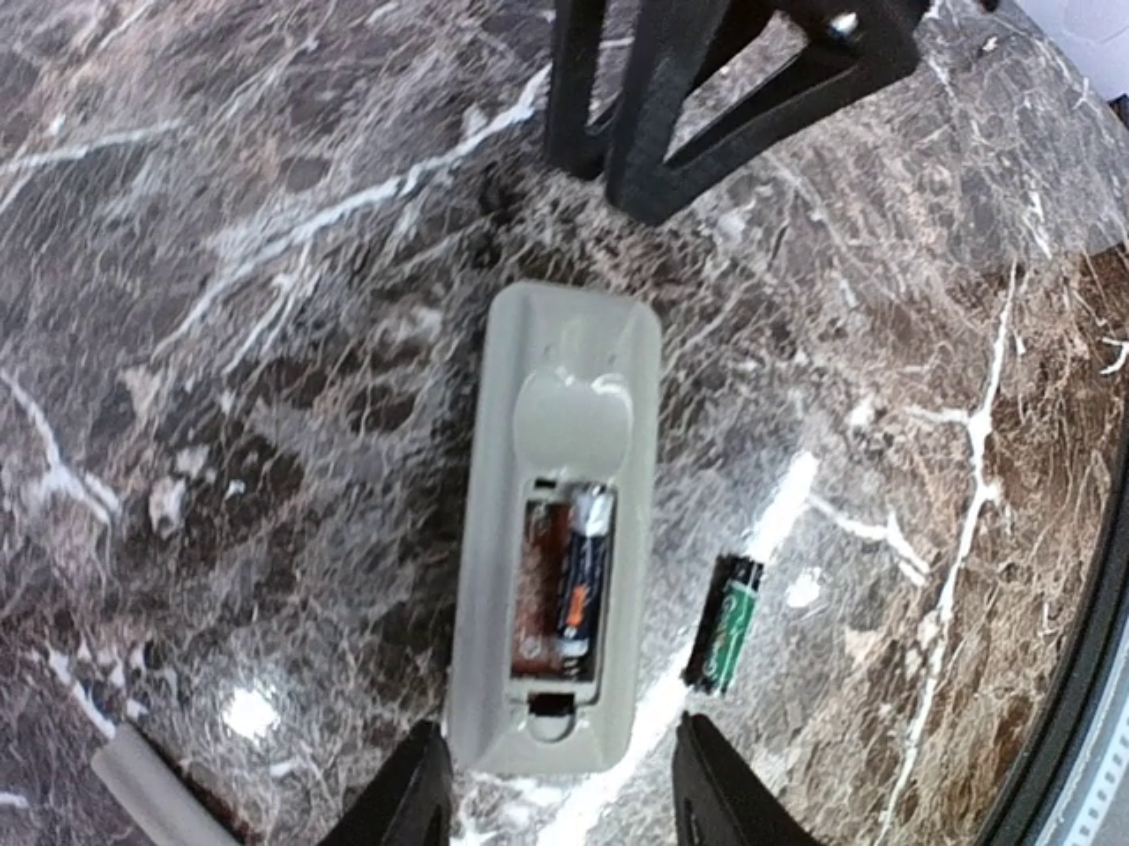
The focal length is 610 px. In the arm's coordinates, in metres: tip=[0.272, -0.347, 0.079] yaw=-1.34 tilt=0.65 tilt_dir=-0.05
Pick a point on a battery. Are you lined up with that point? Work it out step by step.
Battery: at (593, 503)
Going straight down, the gripper lands at: (521, 685)
Gap right in the image ~ 0.017 m
Gap up in the image ~ 0.044 m
Image right, in the arm's axes = (cos(yaw), sin(yaw)) = (cos(-1.34), sin(-1.34)) = (0.229, -0.973)
Image up, in the arm's axes = (-sin(yaw), cos(yaw)) = (0.973, 0.229)
Move = gap right * image right + gap up * image up = 0.017 * (0.229, -0.973) + 0.044 * (0.973, 0.229) = (0.047, -0.006) m
Goal = tip + move = (0.272, -0.347) + (0.047, -0.006) = (0.319, -0.353) m
Length of the move = sqrt(0.047**2 + (-0.006)**2) = 0.047 m
Lined up (within 0.02 m)? 0.047 >= 0.02, so no
